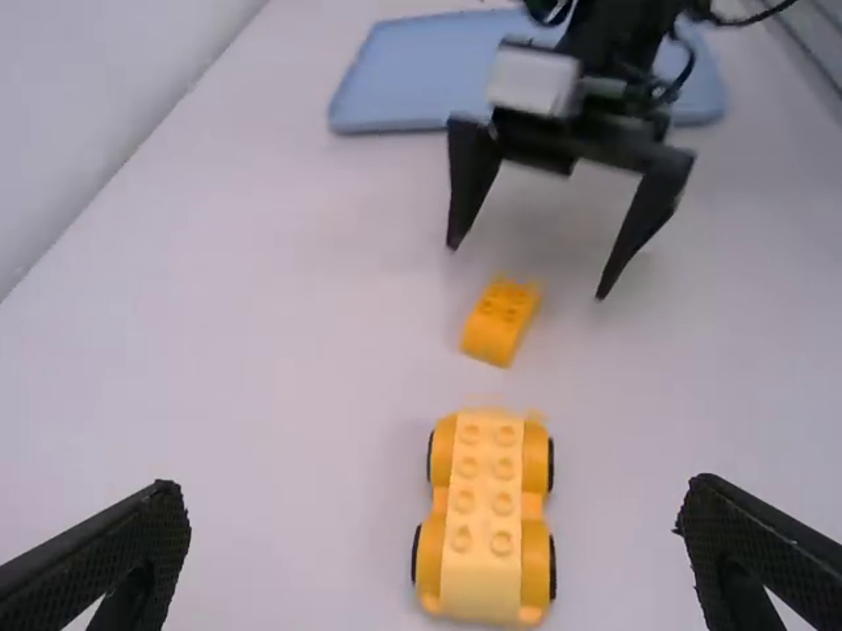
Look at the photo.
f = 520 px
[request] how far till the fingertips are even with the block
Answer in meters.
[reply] 0.204 metres
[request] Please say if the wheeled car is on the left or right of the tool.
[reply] right
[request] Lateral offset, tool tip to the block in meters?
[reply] 0.040 metres right
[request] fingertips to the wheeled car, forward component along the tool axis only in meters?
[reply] 0.084 metres
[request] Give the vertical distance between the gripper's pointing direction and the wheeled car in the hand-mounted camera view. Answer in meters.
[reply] 0.094 metres down
